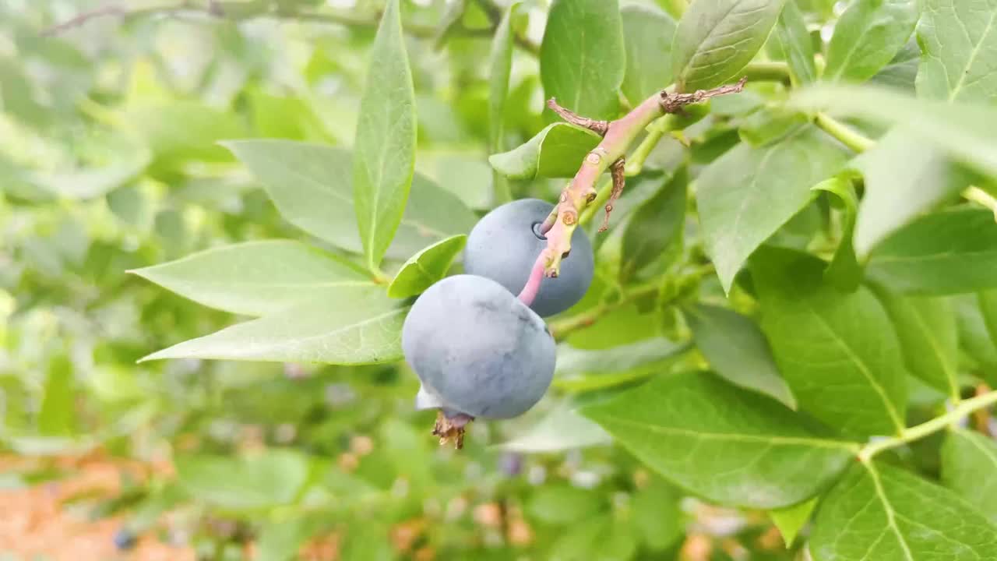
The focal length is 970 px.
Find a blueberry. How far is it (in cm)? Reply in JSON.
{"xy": [477, 348], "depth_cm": 8.8}
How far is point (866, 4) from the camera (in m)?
0.12
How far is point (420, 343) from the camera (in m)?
0.09
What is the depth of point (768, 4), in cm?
10.0
